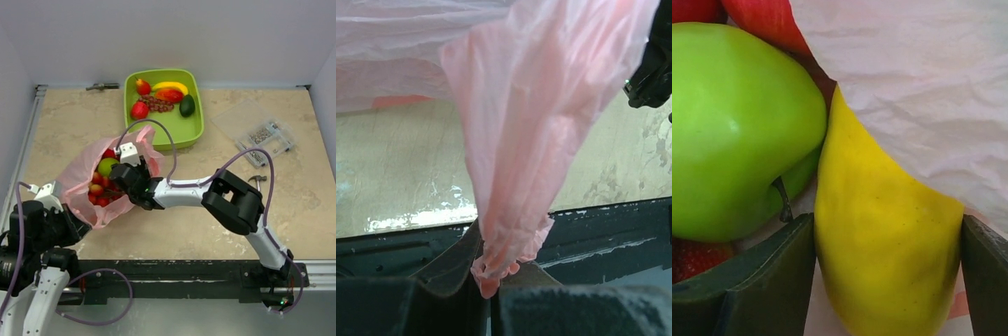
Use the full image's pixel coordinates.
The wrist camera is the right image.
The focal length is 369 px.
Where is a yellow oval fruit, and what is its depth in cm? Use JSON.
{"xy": [884, 233], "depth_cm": 11.3}
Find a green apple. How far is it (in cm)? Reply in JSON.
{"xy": [698, 124], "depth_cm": 10.9}
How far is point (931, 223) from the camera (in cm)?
11.6
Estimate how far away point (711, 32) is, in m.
0.121
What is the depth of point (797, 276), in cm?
11.5
